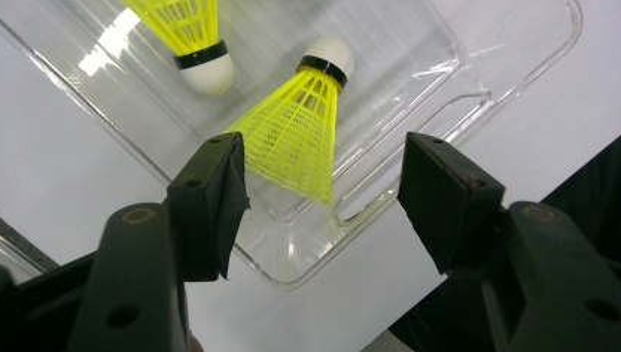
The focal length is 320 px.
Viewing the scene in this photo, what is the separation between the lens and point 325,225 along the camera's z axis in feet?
0.681

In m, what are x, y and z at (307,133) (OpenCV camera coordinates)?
(-0.001, -0.020, 0.153)

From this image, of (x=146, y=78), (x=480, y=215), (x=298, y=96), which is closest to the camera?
(x=480, y=215)

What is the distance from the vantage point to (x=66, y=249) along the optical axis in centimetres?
19.1

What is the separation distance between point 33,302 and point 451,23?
0.220m

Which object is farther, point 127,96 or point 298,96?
point 127,96

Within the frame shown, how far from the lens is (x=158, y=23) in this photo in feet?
0.464

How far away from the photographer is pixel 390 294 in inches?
8.84

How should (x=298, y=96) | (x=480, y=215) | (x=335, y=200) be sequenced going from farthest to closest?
(x=335, y=200) → (x=298, y=96) → (x=480, y=215)

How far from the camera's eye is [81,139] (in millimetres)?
179

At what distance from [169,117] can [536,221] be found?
0.579 ft

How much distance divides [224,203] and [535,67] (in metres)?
0.212

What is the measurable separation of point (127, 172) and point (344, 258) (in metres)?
0.144

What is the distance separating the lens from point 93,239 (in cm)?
19.2

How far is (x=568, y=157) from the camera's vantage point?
0.217m

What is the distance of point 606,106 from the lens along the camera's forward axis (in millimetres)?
213

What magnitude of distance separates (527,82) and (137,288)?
236mm

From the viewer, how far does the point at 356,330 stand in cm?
22.8

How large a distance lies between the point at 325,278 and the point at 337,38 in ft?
0.492

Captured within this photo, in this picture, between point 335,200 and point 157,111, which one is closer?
point 157,111

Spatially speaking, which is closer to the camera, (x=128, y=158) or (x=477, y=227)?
(x=477, y=227)

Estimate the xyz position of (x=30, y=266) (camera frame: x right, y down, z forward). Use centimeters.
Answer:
(-16.8, 5.4, 19.1)

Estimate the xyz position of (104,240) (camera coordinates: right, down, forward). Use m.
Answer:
(-0.043, 0.013, 0.066)
